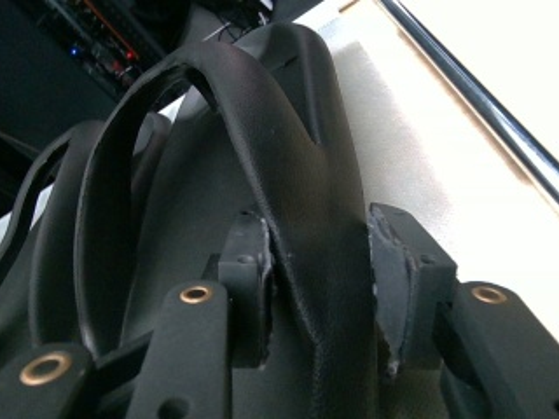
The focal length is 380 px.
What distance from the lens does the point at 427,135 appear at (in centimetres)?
15.3

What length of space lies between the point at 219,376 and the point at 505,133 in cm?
12.8

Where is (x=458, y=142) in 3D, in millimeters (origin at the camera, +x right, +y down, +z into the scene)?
(68, -26, 143)

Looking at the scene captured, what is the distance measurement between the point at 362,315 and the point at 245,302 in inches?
1.14

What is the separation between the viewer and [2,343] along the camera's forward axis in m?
0.186

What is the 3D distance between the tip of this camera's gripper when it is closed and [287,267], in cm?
3.2

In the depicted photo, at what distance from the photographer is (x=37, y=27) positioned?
1.446 meters

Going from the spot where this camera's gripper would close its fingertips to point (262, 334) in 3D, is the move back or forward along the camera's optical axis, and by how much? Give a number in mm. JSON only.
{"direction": "back", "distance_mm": 39}

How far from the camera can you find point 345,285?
0.086m

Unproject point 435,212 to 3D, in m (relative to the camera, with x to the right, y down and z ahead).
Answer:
(0.054, 0.001, 0.130)

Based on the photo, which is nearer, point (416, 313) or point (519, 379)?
point (519, 379)

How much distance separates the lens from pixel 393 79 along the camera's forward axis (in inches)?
7.29

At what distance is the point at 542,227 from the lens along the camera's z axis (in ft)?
0.361

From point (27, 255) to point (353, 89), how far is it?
196mm

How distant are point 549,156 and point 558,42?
0.208ft

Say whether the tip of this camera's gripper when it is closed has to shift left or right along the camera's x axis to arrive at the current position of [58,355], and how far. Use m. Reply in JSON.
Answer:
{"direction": "left", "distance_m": 0.044}

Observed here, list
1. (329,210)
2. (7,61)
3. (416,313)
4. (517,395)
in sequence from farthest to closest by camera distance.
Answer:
(7,61) → (329,210) → (416,313) → (517,395)

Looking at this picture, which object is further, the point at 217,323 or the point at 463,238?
the point at 463,238

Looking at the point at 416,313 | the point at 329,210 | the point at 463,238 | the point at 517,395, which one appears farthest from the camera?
the point at 463,238

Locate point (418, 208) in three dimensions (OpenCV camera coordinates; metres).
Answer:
(0.050, 0.000, 0.135)

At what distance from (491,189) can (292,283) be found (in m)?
0.085

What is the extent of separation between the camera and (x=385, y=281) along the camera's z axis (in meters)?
0.083

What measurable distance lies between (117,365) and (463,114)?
0.148m

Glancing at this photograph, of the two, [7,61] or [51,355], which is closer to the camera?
[51,355]

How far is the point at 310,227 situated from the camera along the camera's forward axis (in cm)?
8.9

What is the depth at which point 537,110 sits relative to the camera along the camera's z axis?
13.6 centimetres

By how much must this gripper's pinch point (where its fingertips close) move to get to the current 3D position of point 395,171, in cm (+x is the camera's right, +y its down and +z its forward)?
(3.6, -2.1, 3.9)
